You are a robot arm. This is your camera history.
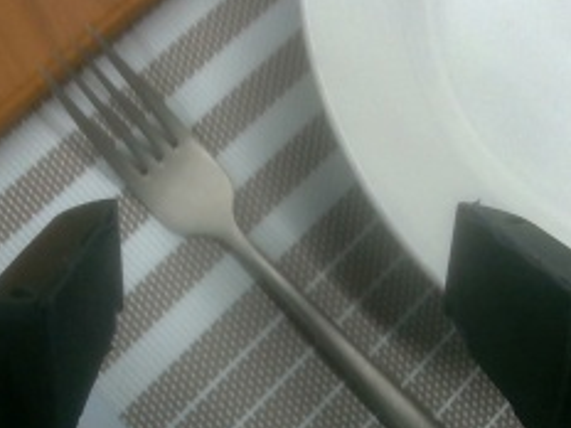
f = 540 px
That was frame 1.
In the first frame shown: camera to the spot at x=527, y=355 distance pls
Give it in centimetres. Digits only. 7.9
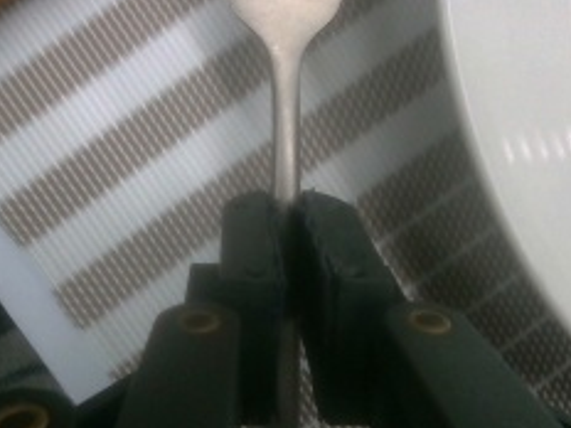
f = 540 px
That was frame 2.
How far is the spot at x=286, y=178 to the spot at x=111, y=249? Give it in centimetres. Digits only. 4.7
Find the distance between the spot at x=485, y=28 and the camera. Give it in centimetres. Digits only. 9.2
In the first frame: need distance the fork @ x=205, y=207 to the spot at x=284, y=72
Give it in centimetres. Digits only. 4.7
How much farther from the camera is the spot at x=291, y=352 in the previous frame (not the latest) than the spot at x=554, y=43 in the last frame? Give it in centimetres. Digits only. 5.3
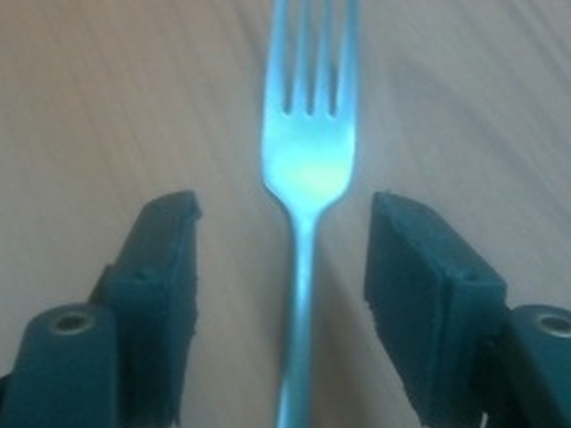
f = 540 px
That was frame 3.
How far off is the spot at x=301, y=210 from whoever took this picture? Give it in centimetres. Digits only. 13.6
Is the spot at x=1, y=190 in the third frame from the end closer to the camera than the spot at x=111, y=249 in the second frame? No
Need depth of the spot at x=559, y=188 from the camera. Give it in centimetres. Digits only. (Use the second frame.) 9.9
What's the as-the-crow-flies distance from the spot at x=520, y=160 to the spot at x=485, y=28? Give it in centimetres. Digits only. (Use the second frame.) 2.3
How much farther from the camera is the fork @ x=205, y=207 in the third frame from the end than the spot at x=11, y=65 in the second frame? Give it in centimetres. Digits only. 3.9
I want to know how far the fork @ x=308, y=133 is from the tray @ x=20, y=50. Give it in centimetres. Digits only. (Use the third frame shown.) 8.7
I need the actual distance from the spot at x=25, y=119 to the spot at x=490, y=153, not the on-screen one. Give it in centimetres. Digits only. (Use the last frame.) 12.6
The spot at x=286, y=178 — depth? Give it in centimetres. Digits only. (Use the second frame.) 10.0
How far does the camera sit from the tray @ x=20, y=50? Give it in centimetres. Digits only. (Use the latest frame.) 14.7
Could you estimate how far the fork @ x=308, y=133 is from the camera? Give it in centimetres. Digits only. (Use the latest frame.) 14.0
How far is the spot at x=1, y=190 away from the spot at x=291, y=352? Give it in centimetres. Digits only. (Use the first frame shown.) 9.4
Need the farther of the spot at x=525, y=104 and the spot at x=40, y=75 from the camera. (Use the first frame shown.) spot at x=525, y=104
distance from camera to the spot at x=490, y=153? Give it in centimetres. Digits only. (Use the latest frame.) 14.2
